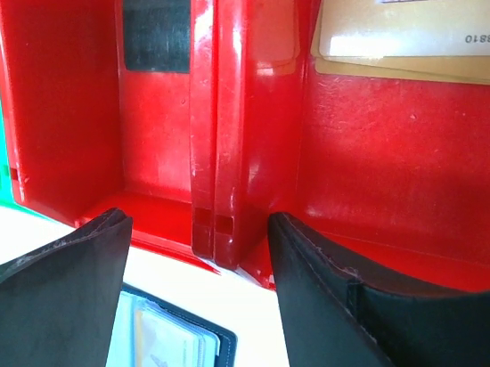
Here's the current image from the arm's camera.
Operator: The gripper must shift which way to line up with the gold card near (404,9), left or right? Tell me briefly.
Robot: With respect to the fingers, the gold card near (404,9) is located on the right.
Operator: Tell me how far into the scene the gold card near (404,9) sits, measured from the camera. Roughly is fine. Tell me briefly.
Robot: The gold card near (404,9) appears at a camera distance of 14 cm.
